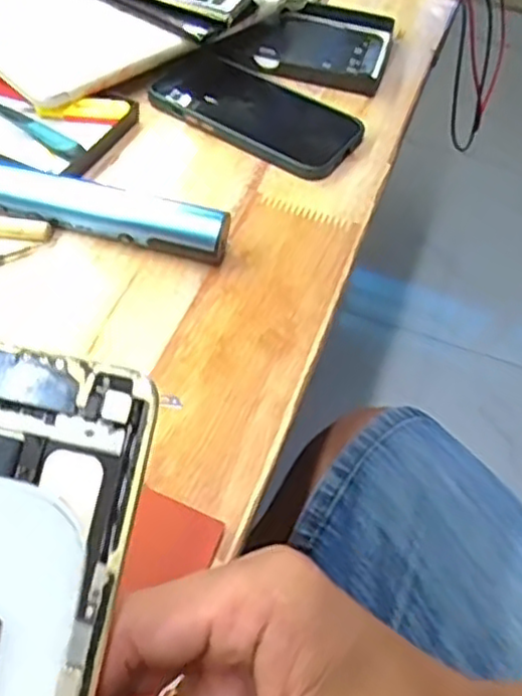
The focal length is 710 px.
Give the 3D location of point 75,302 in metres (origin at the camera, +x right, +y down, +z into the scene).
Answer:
(-0.103, -0.025, 0.384)

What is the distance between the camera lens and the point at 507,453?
4.195 ft

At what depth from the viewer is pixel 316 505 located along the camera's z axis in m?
0.534

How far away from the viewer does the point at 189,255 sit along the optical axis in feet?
1.305

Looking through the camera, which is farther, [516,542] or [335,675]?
[516,542]

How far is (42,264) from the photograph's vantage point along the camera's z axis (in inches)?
15.46

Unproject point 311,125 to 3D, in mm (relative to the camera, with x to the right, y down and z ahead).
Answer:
(35, -155, 485)

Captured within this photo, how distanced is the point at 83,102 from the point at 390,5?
335 mm

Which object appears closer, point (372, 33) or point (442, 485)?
point (442, 485)

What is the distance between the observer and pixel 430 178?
1734 millimetres

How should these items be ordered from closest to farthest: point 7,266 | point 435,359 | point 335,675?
point 335,675
point 7,266
point 435,359

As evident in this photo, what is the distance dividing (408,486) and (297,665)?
0.331 metres

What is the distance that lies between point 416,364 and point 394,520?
83.3cm

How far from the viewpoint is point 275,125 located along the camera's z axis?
0.484 meters

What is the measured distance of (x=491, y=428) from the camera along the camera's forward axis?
1.282 m

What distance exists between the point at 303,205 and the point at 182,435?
180 mm

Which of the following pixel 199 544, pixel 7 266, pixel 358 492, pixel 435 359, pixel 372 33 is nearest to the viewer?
pixel 199 544

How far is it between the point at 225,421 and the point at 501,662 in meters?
0.236

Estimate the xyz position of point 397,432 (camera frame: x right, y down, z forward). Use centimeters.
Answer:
(9.8, 6.0, 53.3)

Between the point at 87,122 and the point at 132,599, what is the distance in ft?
1.178

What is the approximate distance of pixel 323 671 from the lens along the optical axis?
7.47 inches

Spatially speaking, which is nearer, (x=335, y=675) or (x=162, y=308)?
(x=335, y=675)

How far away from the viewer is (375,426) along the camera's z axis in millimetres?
539
